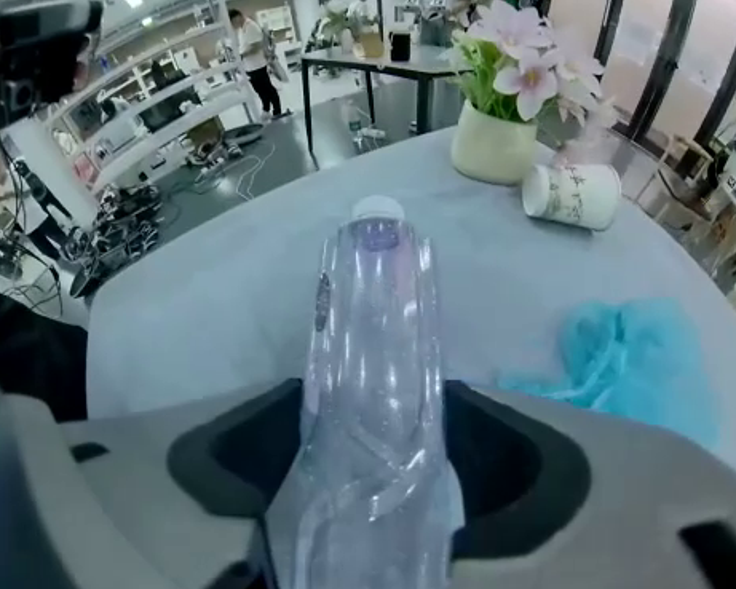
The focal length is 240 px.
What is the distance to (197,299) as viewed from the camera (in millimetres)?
209

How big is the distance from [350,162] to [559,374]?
1.088 feet

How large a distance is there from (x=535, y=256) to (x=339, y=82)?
4.716 metres

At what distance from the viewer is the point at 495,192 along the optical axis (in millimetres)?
249

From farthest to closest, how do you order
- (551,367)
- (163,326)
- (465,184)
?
(465,184) → (163,326) → (551,367)

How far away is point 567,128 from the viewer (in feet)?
5.772

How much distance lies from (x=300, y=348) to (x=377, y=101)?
303.5 centimetres

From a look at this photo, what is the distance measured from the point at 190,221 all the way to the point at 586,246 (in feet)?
6.732

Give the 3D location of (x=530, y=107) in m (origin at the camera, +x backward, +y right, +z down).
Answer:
(-0.155, 0.151, -0.167)

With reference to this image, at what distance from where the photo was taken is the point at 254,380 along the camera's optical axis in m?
0.172

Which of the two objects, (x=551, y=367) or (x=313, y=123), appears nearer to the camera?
(x=551, y=367)

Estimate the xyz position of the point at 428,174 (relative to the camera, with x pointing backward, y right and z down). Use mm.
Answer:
(-272, 76, -148)

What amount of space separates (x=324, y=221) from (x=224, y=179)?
204.9cm

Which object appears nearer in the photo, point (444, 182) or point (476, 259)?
point (476, 259)

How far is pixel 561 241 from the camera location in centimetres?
20.7

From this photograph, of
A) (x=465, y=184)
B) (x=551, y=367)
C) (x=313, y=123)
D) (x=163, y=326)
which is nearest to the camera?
(x=551, y=367)

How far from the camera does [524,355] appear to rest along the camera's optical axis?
162 millimetres

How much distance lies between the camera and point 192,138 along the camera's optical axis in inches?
76.58

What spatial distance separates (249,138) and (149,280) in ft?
7.953

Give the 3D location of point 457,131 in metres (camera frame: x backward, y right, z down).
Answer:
(-0.251, 0.114, -0.203)

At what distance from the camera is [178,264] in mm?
232

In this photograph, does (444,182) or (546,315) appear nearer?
(546,315)

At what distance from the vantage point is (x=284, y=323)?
0.631 ft
